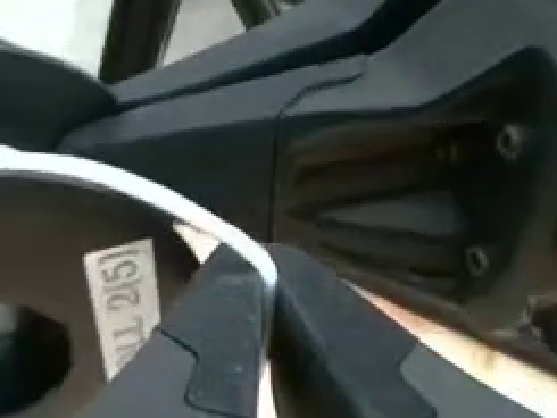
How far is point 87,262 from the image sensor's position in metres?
0.098

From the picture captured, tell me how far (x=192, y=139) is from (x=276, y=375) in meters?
0.038

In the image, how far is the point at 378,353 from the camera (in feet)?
0.244

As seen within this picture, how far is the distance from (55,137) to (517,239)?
0.238ft

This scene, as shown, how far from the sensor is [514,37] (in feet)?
0.333

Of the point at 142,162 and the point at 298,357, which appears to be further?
the point at 142,162

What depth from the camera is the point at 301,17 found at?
0.413 feet

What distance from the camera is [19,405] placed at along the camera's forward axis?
11.1 cm

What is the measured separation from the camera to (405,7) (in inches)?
4.82

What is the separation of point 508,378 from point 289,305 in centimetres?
48.4

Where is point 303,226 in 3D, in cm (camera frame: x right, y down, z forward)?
(0.4, 0.3, 12.5)

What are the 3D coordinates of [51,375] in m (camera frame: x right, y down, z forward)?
(-0.034, 0.025, 0.110)

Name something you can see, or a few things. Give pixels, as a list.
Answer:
- white cord [251,255]

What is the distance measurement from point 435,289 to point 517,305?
0.013 metres

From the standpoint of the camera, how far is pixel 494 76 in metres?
0.104

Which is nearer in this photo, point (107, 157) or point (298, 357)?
point (298, 357)

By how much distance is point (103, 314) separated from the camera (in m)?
0.103
